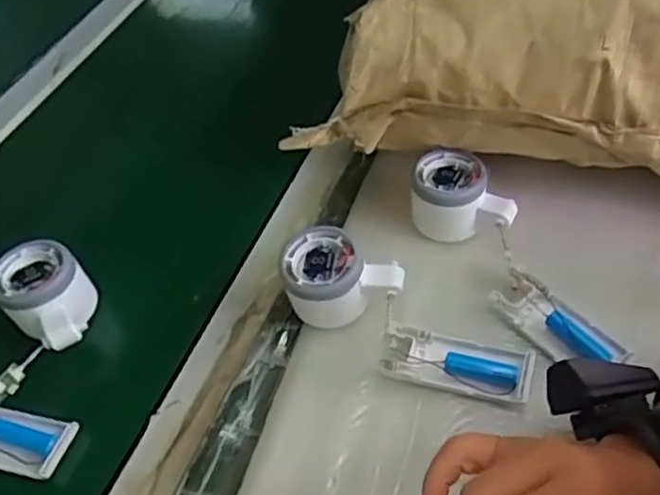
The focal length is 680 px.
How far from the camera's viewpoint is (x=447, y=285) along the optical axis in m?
0.508

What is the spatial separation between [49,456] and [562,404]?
0.333 meters

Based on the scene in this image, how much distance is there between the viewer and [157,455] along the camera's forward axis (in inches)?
18.25

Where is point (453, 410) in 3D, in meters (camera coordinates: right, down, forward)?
(0.083, 0.111, 0.452)

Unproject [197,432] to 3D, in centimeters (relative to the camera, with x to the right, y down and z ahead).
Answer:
(-8.8, 12.4, 46.8)

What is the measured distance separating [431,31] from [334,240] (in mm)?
159

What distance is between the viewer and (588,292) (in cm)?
50.9

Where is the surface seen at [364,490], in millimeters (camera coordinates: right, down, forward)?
(22, 157, 435)

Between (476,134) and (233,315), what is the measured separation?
234 millimetres

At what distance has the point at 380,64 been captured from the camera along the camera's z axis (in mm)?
491

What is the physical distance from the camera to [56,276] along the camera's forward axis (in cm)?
51.9

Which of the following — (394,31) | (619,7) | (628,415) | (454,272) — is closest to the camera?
(628,415)

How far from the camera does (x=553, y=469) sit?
29.6 centimetres

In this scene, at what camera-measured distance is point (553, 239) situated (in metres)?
0.537

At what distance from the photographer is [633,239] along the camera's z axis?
52.0 centimetres

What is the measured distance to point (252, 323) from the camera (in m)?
0.520

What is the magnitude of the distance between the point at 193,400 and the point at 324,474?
10.8 centimetres

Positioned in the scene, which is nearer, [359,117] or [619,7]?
[619,7]

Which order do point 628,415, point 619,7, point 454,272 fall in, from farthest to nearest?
1. point 454,272
2. point 619,7
3. point 628,415

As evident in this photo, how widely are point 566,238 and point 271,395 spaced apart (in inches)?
10.28

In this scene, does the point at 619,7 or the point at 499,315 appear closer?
the point at 619,7

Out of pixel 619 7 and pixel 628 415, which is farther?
pixel 619 7

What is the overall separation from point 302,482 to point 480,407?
12.7 cm
